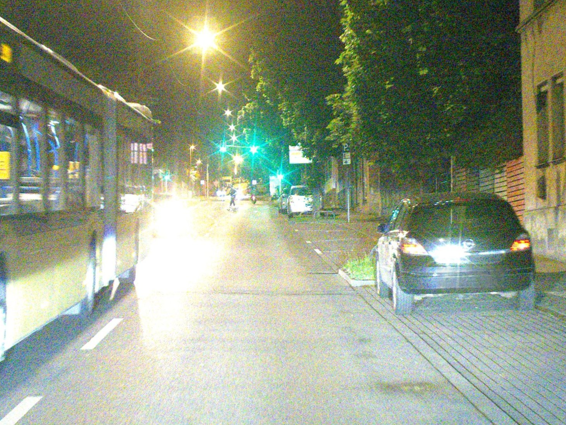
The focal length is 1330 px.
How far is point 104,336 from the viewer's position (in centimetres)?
1415

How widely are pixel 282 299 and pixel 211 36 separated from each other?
41451 millimetres

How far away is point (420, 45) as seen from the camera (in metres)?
21.8

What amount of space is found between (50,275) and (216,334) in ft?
9.83

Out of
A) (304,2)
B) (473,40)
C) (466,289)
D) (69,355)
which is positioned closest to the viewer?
(69,355)

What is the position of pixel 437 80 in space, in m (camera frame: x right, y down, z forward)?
(2.70, -2.29, 23.22)

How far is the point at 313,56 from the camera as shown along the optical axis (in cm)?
5776

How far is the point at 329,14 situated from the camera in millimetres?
53522

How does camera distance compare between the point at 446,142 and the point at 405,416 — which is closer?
the point at 405,416

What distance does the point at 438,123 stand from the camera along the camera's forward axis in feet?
70.7

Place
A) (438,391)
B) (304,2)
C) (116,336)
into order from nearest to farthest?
(438,391) < (116,336) < (304,2)

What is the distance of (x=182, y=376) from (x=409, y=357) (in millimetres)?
2431

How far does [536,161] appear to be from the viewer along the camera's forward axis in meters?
27.9

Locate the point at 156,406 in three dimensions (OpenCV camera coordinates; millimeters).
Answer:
(-903, 1378, 9471)

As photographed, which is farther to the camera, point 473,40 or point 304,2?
point 304,2

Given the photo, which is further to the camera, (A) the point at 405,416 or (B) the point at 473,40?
(B) the point at 473,40

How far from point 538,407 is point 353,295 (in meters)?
10.3

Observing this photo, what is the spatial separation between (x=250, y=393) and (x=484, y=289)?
19.0 feet

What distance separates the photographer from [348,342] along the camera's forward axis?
44.4ft

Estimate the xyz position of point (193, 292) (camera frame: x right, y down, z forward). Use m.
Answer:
(-1.37, 1.21, 20.30)

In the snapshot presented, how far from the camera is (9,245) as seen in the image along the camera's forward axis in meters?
9.83

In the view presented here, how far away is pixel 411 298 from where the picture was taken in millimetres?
15932

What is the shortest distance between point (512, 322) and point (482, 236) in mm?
1071
